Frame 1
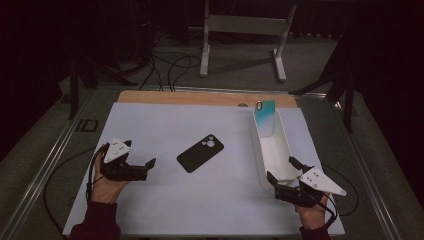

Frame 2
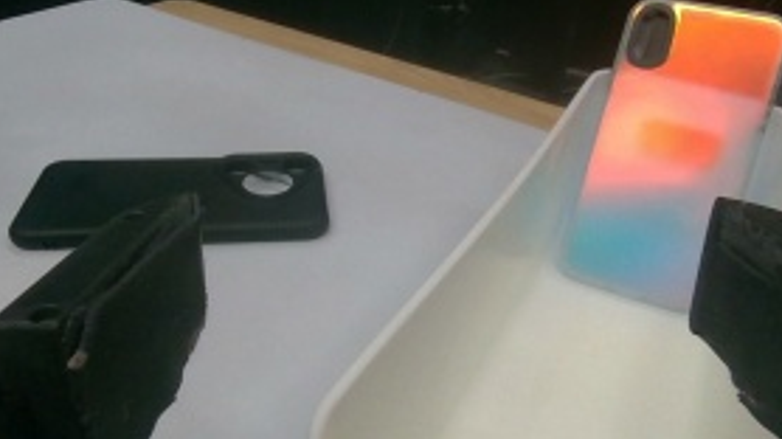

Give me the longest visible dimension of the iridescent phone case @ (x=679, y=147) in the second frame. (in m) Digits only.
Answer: 0.145
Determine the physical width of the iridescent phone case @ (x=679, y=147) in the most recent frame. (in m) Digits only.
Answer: 0.073
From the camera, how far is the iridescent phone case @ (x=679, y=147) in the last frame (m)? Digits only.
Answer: 0.297
